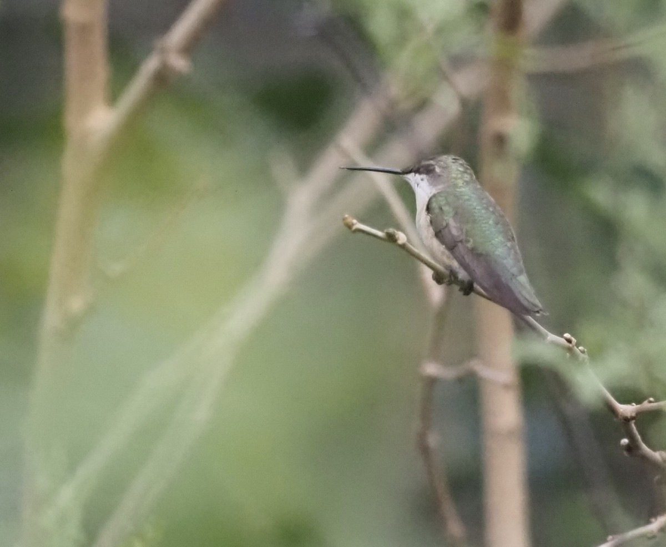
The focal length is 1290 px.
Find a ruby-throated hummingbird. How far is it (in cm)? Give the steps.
Position in the image: (467, 232)
Endpoints: (416, 165), (532, 314)
Size in pixels = sqrt((532 - 416)**2 + (314 - 165)**2) = 189 px
True size ~ 5.6 cm
Depth = focal length * true size / size in pixels = 1290 * 5.6 / 189 = 38.2 cm
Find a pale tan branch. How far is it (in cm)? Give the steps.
Position in the image: (410, 251)
Endpoints: (345, 215), (489, 299)
Size in pixels = sqrt((489 - 345)**2 + (299 - 215)**2) = 167 px
True size ~ 4.2 cm
Depth = focal length * true size / size in pixels = 1290 * 4.2 / 167 = 32.4 cm
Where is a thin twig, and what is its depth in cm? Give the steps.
Position in the image: (383, 190)
Endpoints: (347, 140), (419, 240)
Size in pixels = sqrt((419 - 347)**2 + (240 - 140)**2) = 123 px
True size ~ 4.5 cm
Depth = focal length * true size / size in pixels = 1290 * 4.5 / 123 = 47.2 cm
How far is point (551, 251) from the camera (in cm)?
61.6
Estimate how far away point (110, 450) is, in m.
0.585
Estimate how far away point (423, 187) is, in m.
0.406
